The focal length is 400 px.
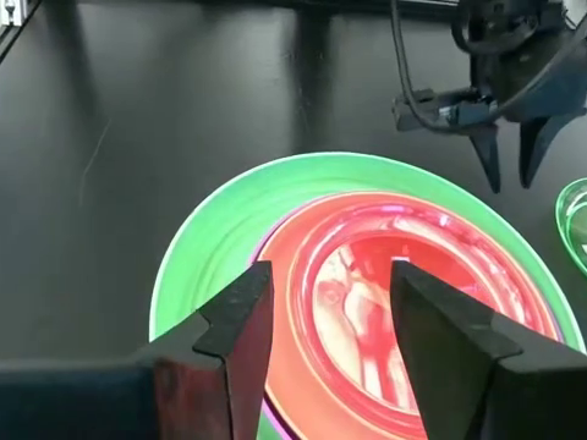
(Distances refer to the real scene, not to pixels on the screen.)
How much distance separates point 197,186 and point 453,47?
402 mm

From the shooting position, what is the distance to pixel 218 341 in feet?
0.209

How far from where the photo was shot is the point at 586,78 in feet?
0.801

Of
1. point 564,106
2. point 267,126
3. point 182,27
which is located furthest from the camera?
point 182,27

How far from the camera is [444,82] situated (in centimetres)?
46.6

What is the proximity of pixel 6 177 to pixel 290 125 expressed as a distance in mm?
245

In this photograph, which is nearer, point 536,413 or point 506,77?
point 536,413

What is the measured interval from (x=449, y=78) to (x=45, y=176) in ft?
1.436

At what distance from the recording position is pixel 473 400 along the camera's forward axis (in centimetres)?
6.6

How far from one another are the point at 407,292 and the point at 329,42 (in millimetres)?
470

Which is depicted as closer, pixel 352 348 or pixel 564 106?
pixel 352 348

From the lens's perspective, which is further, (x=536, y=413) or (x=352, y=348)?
(x=352, y=348)

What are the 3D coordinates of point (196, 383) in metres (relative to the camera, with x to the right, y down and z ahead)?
(-0.012, 0.019, 0.047)

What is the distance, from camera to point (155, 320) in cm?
20.8

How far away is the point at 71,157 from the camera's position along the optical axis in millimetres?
331

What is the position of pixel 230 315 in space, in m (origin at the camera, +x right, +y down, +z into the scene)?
(-0.012, 0.018, 0.073)

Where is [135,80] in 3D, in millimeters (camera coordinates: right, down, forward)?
(-163, -144, 405)

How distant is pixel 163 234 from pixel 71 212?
0.240ft

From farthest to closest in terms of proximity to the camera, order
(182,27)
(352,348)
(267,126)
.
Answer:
(182,27)
(267,126)
(352,348)

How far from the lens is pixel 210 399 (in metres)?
0.052

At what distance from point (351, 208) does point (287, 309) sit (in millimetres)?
89

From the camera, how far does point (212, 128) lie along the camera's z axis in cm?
37.1

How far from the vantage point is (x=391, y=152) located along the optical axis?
14.96 inches
